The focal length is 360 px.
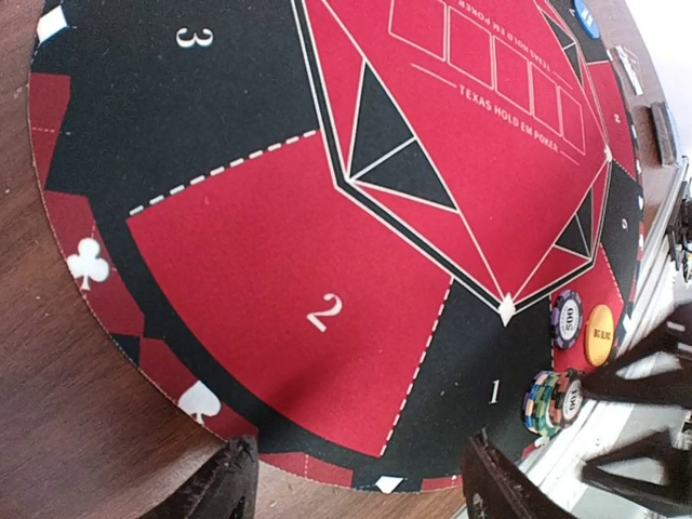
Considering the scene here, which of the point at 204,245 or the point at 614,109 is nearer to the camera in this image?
the point at 204,245

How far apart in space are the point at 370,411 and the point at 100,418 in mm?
105

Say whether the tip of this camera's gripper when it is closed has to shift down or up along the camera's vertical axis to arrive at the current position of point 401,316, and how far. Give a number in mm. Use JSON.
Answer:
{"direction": "up", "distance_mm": 33}

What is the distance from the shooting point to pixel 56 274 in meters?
0.09

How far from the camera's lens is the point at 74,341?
93 mm

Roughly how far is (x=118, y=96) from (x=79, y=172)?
2.9 centimetres

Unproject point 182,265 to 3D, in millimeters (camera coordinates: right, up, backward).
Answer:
(-57, 2, -110)

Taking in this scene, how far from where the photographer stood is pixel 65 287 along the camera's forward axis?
9.2 cm

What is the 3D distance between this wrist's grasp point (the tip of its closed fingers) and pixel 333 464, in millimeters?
51

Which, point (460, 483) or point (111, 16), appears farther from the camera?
point (460, 483)

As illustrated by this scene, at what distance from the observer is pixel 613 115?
27.4cm

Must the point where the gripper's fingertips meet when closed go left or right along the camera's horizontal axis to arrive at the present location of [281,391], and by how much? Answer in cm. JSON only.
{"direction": "left", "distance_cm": 2.8}

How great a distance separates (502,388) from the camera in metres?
0.18

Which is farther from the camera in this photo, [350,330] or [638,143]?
[638,143]

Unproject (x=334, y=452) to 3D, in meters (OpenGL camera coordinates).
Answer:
(-0.009, -0.074, -0.136)

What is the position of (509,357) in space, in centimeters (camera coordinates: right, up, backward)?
(8.5, -4.8, -18.6)

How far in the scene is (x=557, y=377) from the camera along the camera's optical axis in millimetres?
190

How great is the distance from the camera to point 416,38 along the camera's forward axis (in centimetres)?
15.6

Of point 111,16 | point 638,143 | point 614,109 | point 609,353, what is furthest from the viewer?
point 638,143

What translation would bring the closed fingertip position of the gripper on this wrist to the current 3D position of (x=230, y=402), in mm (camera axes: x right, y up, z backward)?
(-45, 6, -24)

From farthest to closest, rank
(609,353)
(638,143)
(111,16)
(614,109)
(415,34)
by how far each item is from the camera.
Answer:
(638,143) → (614,109) → (609,353) → (415,34) → (111,16)

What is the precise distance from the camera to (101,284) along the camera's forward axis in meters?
0.10

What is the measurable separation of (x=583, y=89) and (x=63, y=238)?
0.35 metres

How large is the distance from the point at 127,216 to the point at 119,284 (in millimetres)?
22

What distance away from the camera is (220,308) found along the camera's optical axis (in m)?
0.12

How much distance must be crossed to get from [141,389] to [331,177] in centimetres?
10.3

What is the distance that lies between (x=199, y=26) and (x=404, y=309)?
14.2cm
